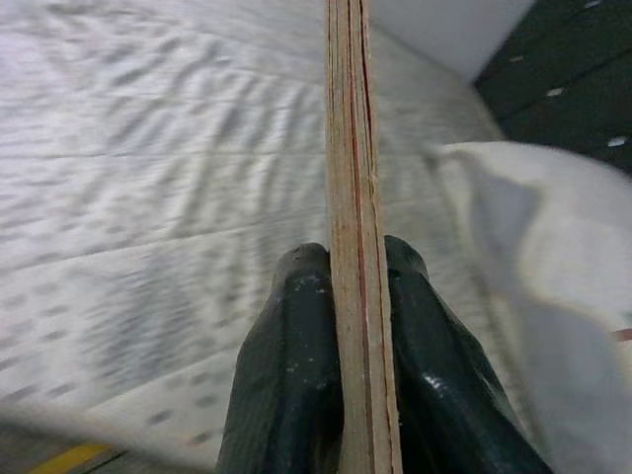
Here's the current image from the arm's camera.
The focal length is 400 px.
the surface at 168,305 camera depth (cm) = 28.5
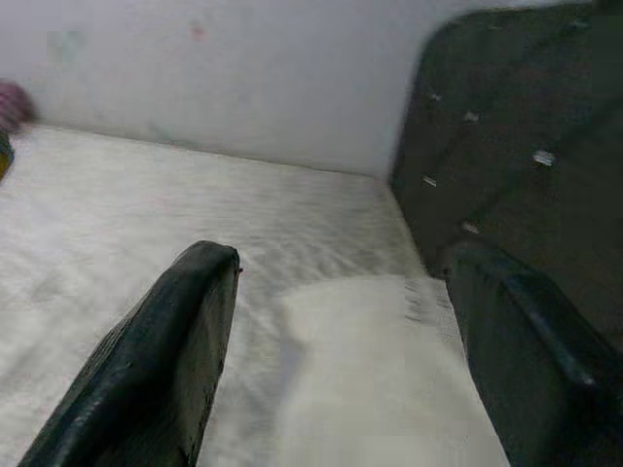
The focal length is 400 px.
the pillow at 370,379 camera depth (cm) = 41.9
